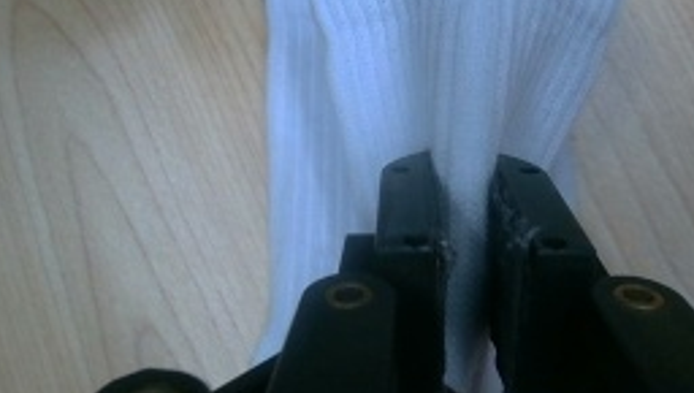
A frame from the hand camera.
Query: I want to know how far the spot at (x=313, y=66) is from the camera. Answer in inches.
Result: 5.4 in.
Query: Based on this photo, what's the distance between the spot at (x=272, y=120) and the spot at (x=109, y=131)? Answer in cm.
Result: 4.1 cm.
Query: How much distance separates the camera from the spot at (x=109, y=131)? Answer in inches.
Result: 5.9 in.
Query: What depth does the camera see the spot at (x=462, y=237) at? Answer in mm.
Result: 97 mm.
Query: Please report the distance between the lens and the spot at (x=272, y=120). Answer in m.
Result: 0.143 m.
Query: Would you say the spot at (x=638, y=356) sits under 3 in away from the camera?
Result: Yes.
